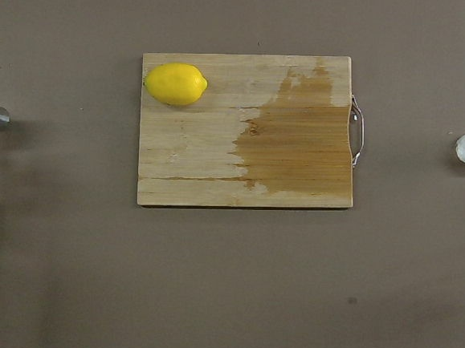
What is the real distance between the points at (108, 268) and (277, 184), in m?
0.29
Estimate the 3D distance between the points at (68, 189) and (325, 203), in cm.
40.3
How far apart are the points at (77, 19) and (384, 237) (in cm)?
60.7
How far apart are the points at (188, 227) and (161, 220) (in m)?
0.04
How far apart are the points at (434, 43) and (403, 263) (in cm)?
36.2
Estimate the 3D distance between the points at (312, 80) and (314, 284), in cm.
32.1
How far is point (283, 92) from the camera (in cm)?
87.4
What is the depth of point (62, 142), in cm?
88.3
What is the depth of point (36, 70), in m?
0.89
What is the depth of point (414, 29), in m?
0.91
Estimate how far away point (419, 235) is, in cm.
86.2
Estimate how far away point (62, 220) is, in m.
0.86
